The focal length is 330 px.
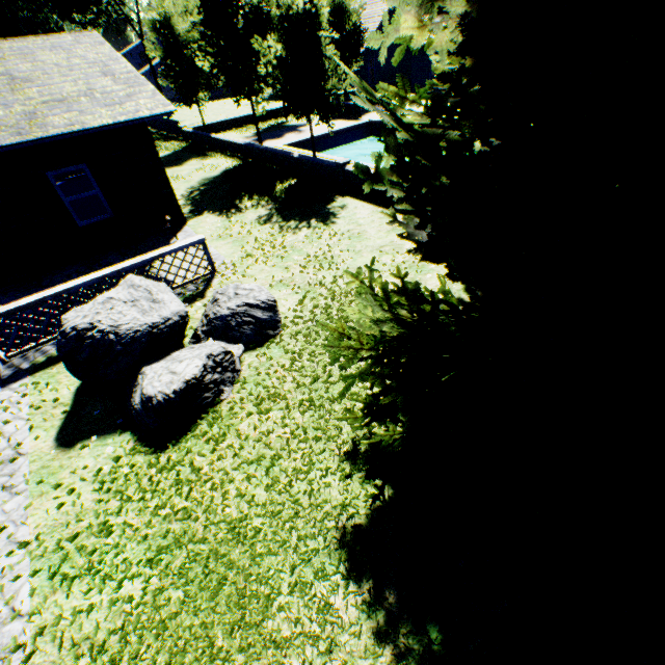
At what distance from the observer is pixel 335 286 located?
25.8 feet

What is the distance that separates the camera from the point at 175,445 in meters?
5.09

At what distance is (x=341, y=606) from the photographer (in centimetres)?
341

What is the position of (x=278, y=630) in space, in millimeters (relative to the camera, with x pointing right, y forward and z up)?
(-530, 3295, -2950)

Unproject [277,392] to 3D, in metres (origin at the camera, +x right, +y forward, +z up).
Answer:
(-0.92, 5.63, -1.01)

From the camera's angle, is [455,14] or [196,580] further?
[196,580]

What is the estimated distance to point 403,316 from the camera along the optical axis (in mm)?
3139

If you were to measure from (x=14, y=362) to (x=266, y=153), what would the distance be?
14239mm

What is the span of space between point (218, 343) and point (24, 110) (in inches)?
338

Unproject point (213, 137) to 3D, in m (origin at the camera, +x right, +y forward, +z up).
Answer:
(-7.70, 21.53, 12.62)

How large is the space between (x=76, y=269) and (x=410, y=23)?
37.8 ft

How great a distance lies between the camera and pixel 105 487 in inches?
185

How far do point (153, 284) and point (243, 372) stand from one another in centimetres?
257

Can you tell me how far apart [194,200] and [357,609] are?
15.2 metres

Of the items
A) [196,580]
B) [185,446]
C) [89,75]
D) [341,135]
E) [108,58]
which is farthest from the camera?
[341,135]

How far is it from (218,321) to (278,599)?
4.70 m

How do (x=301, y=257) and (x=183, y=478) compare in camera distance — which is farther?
(x=301, y=257)

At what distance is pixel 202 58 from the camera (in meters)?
16.7

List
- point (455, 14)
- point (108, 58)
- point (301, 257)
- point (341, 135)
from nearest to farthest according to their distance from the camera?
point (455, 14), point (301, 257), point (108, 58), point (341, 135)

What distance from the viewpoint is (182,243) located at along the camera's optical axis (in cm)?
820

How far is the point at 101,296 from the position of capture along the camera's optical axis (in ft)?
19.7

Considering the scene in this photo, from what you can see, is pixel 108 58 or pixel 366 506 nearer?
pixel 366 506

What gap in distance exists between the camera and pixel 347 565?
367cm
